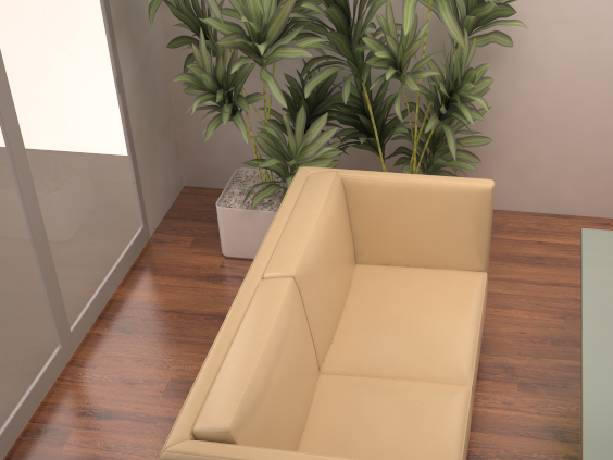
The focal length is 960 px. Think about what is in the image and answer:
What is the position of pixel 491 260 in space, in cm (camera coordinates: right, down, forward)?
(96, 16, 495)

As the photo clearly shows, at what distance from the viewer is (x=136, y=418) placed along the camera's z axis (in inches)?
161

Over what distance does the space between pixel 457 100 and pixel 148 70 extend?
170cm

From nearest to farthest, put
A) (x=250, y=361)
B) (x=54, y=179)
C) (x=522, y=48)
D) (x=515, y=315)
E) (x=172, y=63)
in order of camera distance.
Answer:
1. (x=250, y=361)
2. (x=54, y=179)
3. (x=515, y=315)
4. (x=522, y=48)
5. (x=172, y=63)

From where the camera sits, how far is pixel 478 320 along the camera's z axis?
3873 millimetres

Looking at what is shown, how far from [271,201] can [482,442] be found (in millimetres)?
1778

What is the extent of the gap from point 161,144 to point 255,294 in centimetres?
217

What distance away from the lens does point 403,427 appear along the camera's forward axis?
11.0 ft

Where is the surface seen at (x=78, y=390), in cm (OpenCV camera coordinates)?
(-101, 71, 426)

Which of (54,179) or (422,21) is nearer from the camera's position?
(54,179)

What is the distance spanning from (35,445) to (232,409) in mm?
1464

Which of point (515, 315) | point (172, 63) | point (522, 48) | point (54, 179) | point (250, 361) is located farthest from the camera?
point (172, 63)

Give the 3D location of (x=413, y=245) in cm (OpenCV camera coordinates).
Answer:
(47, 7, 420)

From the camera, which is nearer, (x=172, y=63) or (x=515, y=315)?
(x=515, y=315)

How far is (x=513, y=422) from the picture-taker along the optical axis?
3.94 metres

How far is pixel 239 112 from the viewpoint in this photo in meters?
4.56

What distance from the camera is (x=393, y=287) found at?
4.09 metres

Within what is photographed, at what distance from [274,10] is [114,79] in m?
0.90

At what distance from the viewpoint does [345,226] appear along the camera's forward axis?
4067mm

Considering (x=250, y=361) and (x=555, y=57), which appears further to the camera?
(x=555, y=57)

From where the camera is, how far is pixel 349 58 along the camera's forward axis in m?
4.52

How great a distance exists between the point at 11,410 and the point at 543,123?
298 centimetres

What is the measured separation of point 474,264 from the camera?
13.7ft
